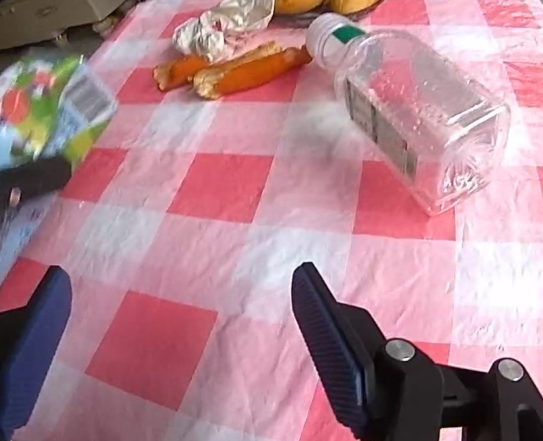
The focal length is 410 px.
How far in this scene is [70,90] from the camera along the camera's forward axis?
0.161 m

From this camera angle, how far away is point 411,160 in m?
0.189

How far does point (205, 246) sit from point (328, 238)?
6.7 centimetres

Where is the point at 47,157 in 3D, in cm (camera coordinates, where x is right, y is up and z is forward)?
(-9.9, 2.7, 16.0)

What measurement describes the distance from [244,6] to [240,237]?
0.226 meters

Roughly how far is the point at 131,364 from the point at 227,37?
265mm

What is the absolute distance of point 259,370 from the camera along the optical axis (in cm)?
17.5

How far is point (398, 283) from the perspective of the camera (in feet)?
0.617

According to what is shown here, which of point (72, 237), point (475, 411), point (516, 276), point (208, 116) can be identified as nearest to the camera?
point (475, 411)

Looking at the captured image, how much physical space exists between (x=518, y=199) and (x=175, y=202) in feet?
0.678

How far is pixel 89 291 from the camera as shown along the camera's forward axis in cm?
21.5

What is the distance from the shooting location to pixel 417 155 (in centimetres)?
18.1

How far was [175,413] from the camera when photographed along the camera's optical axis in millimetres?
167

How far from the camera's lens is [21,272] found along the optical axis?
0.230m

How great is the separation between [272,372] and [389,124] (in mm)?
130

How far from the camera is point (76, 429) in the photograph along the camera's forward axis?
16.4 centimetres

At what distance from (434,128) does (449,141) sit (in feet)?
0.034

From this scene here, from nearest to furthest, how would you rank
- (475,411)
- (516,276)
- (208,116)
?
1. (475,411)
2. (516,276)
3. (208,116)

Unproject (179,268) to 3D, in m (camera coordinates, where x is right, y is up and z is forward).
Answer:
(-0.049, -0.027, 0.217)

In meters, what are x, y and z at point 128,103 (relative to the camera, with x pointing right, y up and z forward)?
(-0.123, 0.102, 0.327)

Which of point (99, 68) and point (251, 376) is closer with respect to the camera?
point (251, 376)

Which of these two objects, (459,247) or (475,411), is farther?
(459,247)

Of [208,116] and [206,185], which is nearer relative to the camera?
[206,185]
